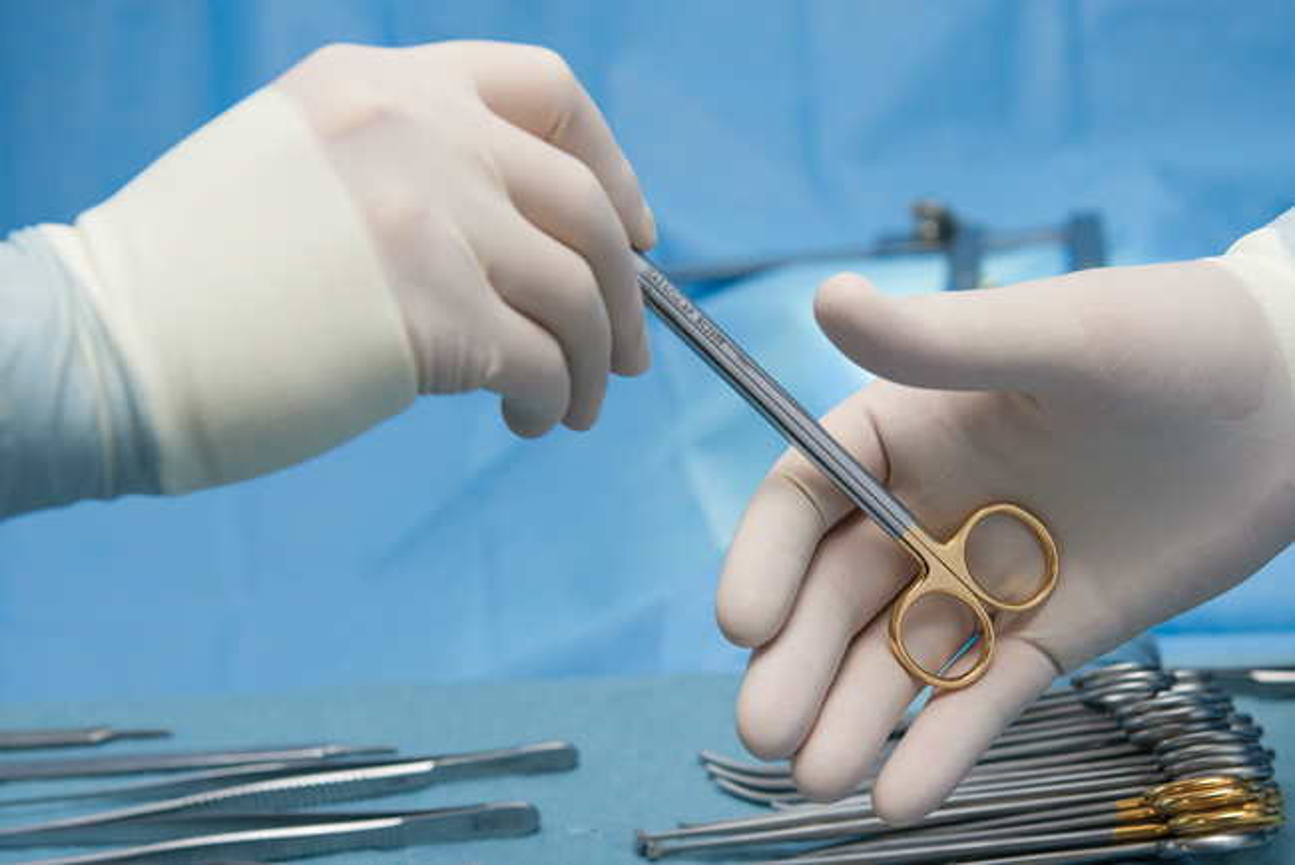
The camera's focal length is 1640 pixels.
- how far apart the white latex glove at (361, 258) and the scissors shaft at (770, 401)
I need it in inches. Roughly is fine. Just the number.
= 5
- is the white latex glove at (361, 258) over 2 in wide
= yes
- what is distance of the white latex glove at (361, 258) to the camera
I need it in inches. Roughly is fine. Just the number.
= 16
